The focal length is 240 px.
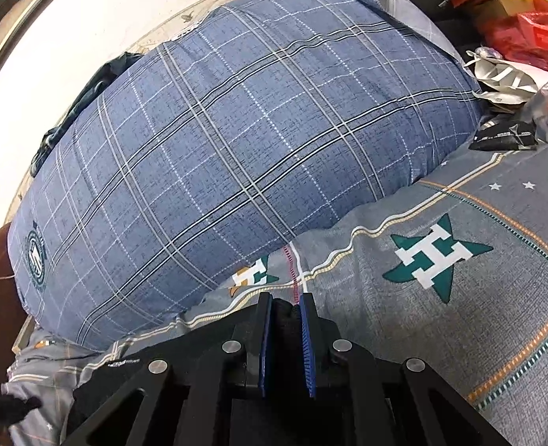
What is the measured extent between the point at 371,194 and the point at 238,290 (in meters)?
0.233

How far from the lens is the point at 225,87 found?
32.4cm

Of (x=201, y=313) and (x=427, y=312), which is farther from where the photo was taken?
(x=201, y=313)

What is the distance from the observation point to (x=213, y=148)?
0.335 meters

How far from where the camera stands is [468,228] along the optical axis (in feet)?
0.558

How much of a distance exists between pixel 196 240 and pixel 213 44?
1.073 ft

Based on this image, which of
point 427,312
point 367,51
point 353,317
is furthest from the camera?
point 367,51

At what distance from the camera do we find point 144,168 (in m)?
0.346

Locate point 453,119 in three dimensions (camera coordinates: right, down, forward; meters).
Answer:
(0.299, -0.181, 0.301)

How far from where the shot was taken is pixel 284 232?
35.4 centimetres

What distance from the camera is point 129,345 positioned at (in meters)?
0.376

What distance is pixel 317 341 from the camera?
0.262 ft

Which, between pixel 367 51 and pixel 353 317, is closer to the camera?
pixel 353 317

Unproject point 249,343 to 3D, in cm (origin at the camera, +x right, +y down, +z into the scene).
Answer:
(-0.9, 4.3, 8.1)

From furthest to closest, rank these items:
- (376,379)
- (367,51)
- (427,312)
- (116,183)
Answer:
(116,183) → (367,51) → (427,312) → (376,379)

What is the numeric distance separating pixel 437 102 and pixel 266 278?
390 mm

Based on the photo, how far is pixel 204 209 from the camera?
0.347 m

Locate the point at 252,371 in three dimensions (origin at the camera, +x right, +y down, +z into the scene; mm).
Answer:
(-7, 48, 68)

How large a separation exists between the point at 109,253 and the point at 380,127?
0.491 metres

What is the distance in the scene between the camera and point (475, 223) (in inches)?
6.62

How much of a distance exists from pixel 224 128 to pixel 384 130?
23.2cm

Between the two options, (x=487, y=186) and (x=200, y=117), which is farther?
(x=200, y=117)

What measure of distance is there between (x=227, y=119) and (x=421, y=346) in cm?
35.0
